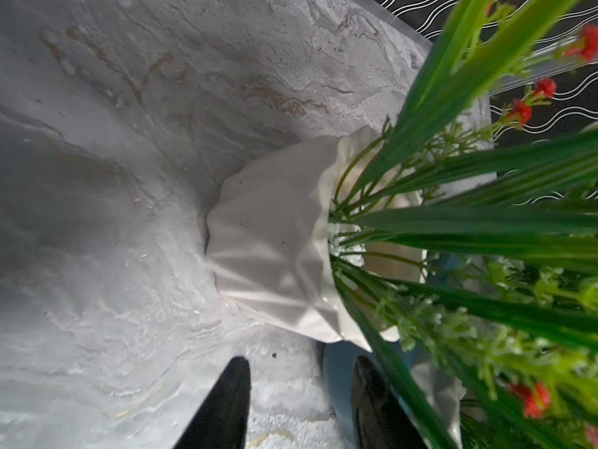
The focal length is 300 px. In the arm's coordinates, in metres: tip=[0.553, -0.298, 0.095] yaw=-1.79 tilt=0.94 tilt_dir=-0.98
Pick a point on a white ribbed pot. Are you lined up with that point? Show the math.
White ribbed pot: pixel (248, 246)
Where the gripper would land if lowered straight down: (203, 336)
Error right in the picture: about 0.001 m
Error up in the picture: about 0.041 m
Picture right, in the arm's axes = (cos(yaw), sin(yaw)) = (cos(-1.79), sin(-1.79)) = (-0.217, -0.976)
Picture up, in the arm's axes = (-sin(yaw), cos(yaw)) = (0.976, -0.217)
Move = error right * picture right + error up * picture up = 0.001 * (-0.217, -0.976) + 0.041 * (0.976, -0.217) = (0.040, -0.010) m
Target = tip + move = (0.553, -0.298) + (0.040, -0.010) = (0.593, -0.308) m
Length of the move = sqrt(0.040^2 + (-0.010)^2) = 0.041 m
Lined up (within 0.02 m)? 0.041 >= 0.02, so no
